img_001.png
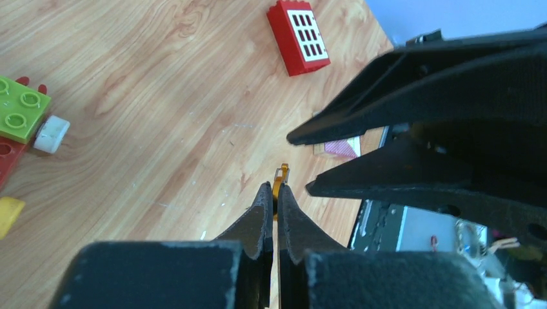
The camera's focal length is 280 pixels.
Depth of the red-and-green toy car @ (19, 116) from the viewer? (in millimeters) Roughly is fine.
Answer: 170 mm or so.
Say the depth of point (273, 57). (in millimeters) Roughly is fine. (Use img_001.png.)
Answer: 389 mm.
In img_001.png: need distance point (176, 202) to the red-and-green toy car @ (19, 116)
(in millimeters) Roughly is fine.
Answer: I'd say 137 mm.
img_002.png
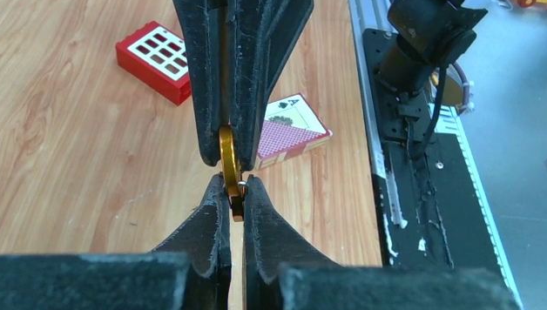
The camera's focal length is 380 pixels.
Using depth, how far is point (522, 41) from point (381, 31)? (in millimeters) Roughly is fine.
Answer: 261 mm or so.
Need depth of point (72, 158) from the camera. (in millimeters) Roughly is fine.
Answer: Looks like 360 mm.
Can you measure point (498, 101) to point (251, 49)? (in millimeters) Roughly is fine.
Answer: approx 551 mm
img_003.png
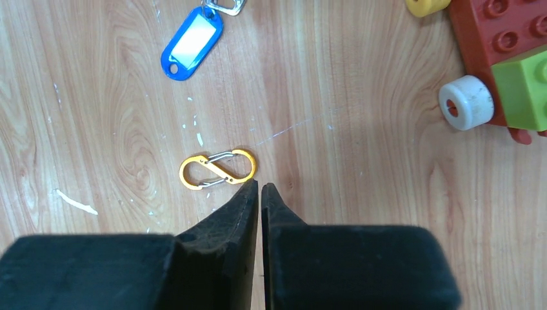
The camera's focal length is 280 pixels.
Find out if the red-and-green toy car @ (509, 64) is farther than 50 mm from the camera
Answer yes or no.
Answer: Yes.
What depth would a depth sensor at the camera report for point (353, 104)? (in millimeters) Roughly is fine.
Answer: Point (353, 104) sits about 167 mm away.
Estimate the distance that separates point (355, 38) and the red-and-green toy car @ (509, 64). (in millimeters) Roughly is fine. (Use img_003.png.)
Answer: About 74 mm apart.
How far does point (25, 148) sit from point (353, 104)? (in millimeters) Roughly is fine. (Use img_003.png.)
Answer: approx 228 mm
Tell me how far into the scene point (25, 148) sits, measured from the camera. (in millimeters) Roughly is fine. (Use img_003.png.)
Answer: About 195 mm from the camera.
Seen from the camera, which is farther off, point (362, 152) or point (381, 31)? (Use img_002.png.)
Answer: That would be point (381, 31).
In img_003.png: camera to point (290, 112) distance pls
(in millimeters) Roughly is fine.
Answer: About 171 mm from the camera.
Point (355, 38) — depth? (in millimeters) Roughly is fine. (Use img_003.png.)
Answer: Close to 159 mm.
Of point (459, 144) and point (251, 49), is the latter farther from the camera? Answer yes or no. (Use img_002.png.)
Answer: No.
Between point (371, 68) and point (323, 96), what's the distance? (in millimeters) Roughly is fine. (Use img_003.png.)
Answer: 32 mm or so.
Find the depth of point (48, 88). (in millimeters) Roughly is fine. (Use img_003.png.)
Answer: 184 mm.
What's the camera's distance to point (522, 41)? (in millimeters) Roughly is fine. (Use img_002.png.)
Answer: Approximately 648 mm.
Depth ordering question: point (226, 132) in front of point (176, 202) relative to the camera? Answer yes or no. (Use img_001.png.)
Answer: No.
